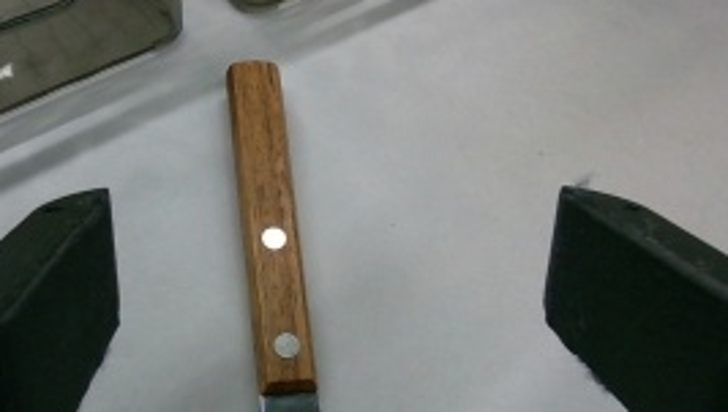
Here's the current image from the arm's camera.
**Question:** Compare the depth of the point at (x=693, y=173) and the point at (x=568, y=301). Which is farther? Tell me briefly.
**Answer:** I'd go with the point at (x=693, y=173).

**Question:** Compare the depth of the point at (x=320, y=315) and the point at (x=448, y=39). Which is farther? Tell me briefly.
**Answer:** I'd go with the point at (x=448, y=39).

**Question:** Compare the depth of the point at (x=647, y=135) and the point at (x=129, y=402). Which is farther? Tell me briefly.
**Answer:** I'd go with the point at (x=647, y=135).

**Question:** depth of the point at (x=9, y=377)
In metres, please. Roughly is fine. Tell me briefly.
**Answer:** 0.06 metres or so.

